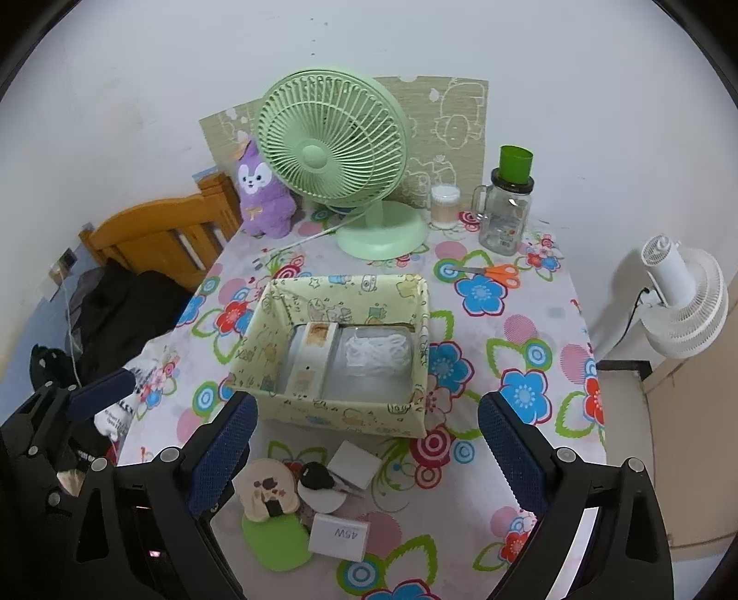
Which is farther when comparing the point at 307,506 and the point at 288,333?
the point at 288,333

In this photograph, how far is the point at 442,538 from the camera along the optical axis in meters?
0.223

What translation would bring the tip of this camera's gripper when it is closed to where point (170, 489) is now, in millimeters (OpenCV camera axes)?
(-53, 9, -79)

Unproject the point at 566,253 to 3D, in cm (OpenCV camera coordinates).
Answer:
(49.4, -15.5, 56.7)

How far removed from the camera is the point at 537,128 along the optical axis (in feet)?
1.210

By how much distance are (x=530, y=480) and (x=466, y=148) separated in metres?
0.547

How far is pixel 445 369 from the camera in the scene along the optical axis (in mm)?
346

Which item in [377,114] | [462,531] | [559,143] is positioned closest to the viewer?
[462,531]

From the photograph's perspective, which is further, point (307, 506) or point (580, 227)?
point (580, 227)

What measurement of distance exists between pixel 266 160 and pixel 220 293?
263 millimetres

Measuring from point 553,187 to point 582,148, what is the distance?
0.114m

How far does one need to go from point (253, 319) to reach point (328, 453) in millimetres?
178

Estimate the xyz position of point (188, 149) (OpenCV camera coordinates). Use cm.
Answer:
(-43.8, -40.8, 50.8)

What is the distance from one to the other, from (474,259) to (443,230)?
96mm

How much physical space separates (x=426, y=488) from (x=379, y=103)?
42.0cm

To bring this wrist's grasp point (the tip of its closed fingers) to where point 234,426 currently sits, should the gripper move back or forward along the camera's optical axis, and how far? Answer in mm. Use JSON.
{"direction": "back", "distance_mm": 40}

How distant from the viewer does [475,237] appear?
491 millimetres

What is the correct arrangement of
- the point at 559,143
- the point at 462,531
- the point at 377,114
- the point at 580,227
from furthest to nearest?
the point at 580,227, the point at 559,143, the point at 377,114, the point at 462,531

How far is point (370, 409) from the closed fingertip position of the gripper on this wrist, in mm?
107

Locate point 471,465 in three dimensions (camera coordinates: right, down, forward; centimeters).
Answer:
(11.5, 16.5, 26.8)

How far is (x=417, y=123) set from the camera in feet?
1.402

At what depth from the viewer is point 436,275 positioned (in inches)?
17.54

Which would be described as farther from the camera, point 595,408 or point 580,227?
point 580,227

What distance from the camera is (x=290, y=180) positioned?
36.2cm

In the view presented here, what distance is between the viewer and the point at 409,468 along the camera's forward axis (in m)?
0.278

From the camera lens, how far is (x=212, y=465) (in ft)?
0.233

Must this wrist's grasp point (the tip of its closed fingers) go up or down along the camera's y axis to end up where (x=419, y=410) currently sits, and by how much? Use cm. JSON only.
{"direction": "down", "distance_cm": 4.2}
